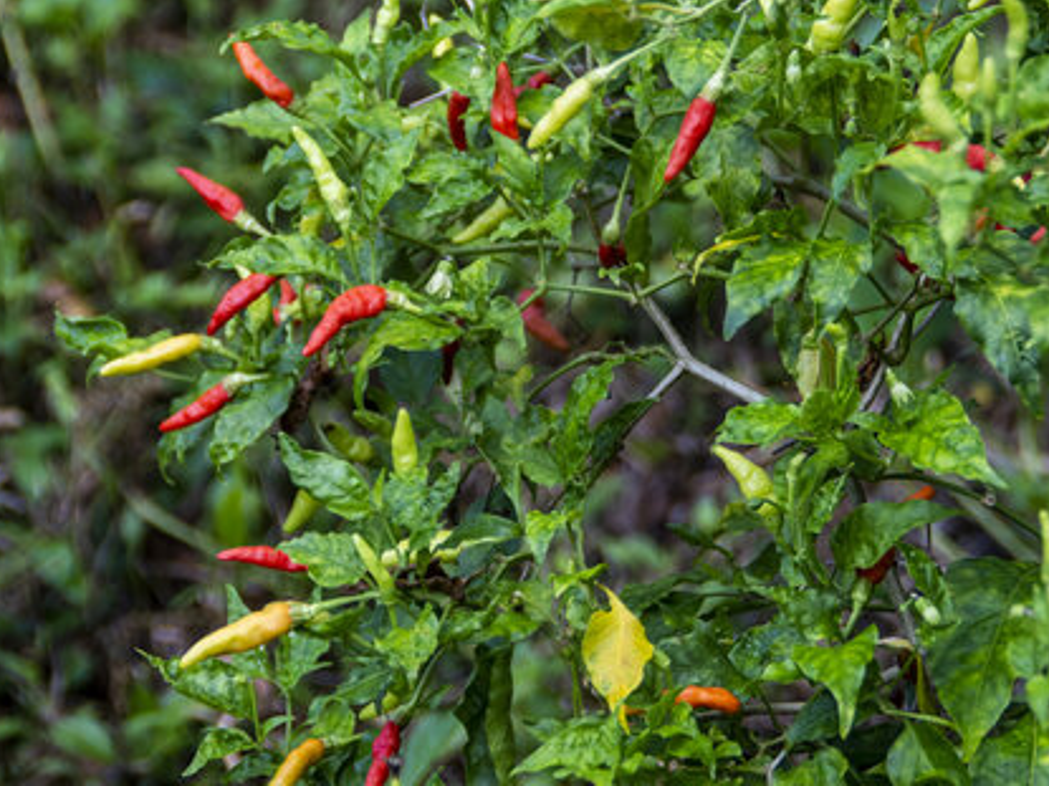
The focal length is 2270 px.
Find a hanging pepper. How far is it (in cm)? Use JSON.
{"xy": [241, 633], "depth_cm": 70.3}
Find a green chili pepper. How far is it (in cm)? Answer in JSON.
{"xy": [327, 180], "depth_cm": 74.0}
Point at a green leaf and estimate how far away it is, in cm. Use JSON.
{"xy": [984, 643], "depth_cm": 67.7}
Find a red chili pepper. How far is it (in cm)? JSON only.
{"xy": [261, 557], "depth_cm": 74.4}
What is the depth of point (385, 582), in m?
0.702
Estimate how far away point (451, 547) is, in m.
0.743
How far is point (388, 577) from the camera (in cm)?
70.1
